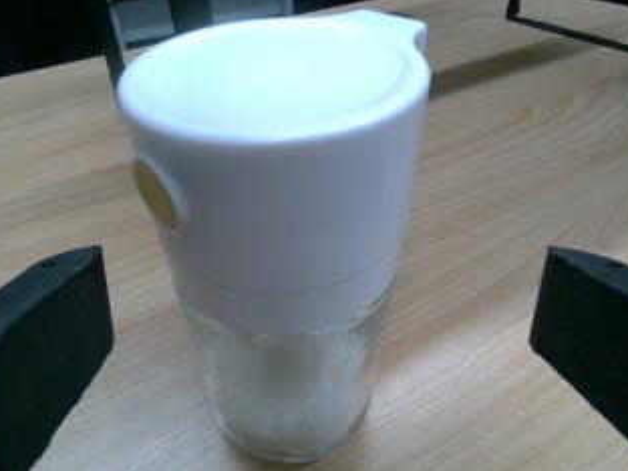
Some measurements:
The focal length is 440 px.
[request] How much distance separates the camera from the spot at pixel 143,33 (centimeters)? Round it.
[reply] 166 centimeters
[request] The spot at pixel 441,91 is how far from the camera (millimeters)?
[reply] 386 millimeters
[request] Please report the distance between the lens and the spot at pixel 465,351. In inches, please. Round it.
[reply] 7 inches
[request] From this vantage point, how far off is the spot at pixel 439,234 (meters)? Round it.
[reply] 0.25 meters
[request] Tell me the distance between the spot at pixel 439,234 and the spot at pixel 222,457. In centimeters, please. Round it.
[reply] 16 centimeters
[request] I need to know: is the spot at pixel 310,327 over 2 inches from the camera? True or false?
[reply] true
